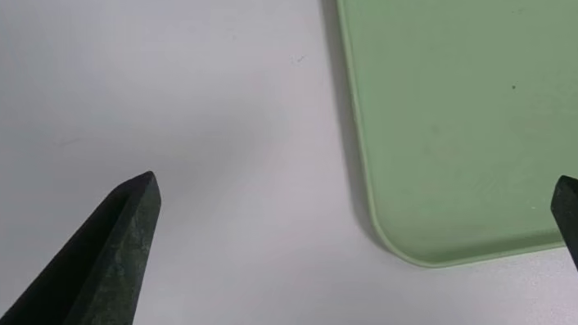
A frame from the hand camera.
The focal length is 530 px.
<question>Does the surface at [136, 277] sit beyond the 0.18 meters mark from the camera?</question>
<answer>no</answer>
<question>is the surface at [312, 130] closer than 0.2 meters to the camera</question>
<answer>no</answer>
<question>How far apart, point to point, are the surface at [557, 245] and the surface at [259, 146]? Give it in meters.</question>
<answer>0.166</answer>
